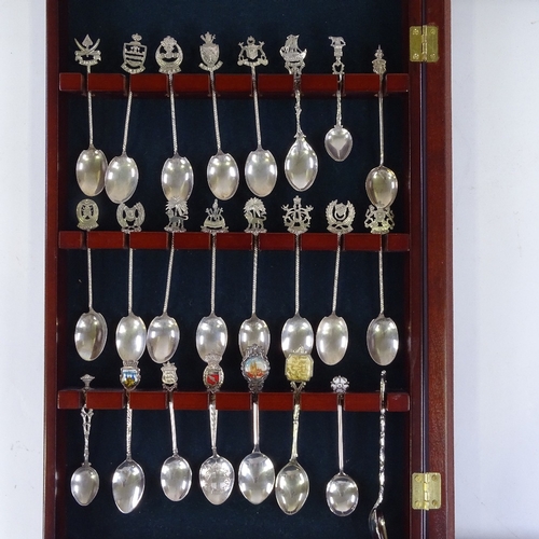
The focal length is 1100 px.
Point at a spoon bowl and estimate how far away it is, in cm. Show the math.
Pixel: (301, 164)
Opposite edges: (301, 135), (301, 190)
Apparent size = 190 − 135 = 55 px
True size ≈ 3.9 cm
Depth = focal length × true size / apparent size = 1100 × 3.9 / 55 = 78.0 cm
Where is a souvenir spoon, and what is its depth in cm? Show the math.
Pixel: (124, 163)
Opposite edges: (118, 202), (137, 33)
Apparent size = √((137 − 118)² + (202 − 33)²) = 170 px
True size ≈ 11.9 cm
Depth = focal length × true size / apparent size = 1100 × 11.9 / 170 = 77.0 cm
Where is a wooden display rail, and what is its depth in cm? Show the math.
Pixel: (233, 240)
Opposite edges: (58, 240), (408, 244)
Apparent size = √((408 − 58)² + (244 − 240)²) = 350 px
True size ≈ 24.0 cm
Depth = focal length × true size / apparent size = 1100 × 24.0 / 350 = 75.4 cm
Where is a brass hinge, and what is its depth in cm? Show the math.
Pixel: (424, 43)
Opposite edges: (424, 25), (424, 60)
Apparent size = 60 − 25 = 35 px
True size ≈ 2.5 cm
Depth = focal length × true size / apparent size = 1100 × 2.5 / 35 = 78.6 cm
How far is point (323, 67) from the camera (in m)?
0.79
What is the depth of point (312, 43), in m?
0.79
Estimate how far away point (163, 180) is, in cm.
77.8
